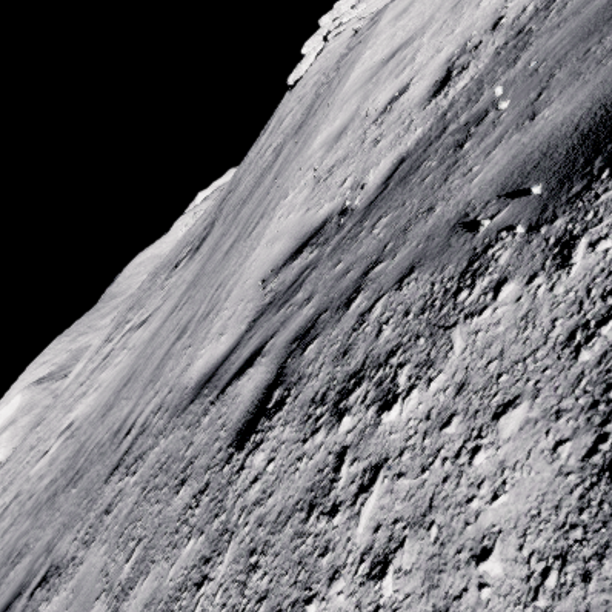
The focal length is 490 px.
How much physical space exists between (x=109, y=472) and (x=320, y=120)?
22.5ft

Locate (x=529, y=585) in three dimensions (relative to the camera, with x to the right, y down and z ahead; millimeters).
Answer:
(432, 536, 945)

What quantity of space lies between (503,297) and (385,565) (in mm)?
841

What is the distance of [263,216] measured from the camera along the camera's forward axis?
26.8 ft

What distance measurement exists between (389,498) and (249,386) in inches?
79.7

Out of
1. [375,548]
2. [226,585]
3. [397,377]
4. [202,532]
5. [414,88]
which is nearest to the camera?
[375,548]

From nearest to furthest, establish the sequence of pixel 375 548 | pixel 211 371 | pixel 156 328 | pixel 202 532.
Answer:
pixel 375 548 < pixel 202 532 < pixel 211 371 < pixel 156 328

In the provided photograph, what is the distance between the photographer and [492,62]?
173 inches

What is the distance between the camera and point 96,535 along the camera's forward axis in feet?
16.1

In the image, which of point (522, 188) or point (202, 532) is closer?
point (522, 188)

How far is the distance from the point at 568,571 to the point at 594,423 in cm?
29

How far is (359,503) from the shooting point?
156 cm

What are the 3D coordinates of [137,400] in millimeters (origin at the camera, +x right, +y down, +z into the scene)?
(-2775, 1555, 8448)

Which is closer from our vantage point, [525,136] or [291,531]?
[291,531]

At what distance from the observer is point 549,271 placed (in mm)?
1388

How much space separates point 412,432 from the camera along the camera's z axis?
1.52 m

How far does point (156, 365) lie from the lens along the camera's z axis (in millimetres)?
9367

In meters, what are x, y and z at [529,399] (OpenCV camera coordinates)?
(0.55, 0.23, 1.19)

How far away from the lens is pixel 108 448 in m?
8.14

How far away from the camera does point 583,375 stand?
1090 mm

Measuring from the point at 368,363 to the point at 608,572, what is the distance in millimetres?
1264

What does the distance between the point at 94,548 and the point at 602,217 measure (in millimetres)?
4926

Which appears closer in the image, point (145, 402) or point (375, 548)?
point (375, 548)
